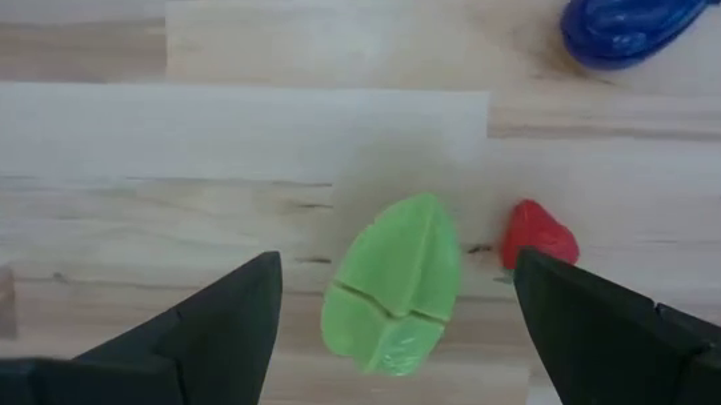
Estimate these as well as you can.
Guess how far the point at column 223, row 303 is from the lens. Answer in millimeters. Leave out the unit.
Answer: 76
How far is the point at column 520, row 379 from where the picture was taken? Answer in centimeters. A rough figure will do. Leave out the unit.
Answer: 21
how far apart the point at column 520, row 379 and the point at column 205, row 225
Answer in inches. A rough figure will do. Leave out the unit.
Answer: 7
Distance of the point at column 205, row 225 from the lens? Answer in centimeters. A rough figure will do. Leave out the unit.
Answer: 21
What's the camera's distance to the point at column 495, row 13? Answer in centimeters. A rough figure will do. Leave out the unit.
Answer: 19
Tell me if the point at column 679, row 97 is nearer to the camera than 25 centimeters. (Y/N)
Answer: Y.
